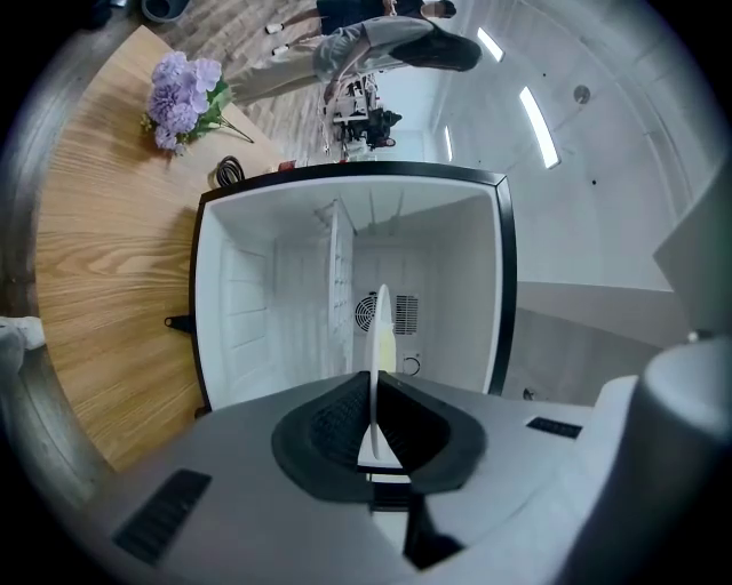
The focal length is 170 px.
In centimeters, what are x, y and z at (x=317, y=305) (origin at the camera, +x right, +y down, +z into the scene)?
(-11.4, 3.5, 37.7)

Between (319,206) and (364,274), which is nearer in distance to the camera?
(319,206)

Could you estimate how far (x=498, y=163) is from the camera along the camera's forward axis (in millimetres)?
2665

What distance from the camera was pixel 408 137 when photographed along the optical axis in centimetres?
396.9

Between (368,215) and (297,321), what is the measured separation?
10.99 inches

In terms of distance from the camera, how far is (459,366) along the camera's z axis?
23.0 centimetres

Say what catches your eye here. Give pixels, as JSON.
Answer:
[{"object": "plate", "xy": [381, 333]}]

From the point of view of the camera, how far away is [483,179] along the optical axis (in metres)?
0.16

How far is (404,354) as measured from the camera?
1.221 feet

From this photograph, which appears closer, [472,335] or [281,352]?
[472,335]

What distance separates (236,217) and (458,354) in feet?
1.35

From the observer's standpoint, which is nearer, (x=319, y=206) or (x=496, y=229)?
(x=496, y=229)

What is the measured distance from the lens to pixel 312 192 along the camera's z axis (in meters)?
0.19

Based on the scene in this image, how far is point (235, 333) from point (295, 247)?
8.84 inches

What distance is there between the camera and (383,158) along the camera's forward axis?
162.35 inches

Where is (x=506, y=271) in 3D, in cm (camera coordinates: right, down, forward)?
(15.3, -2.1, 16.2)

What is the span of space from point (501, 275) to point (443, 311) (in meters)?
0.16

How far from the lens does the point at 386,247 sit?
14.84 inches
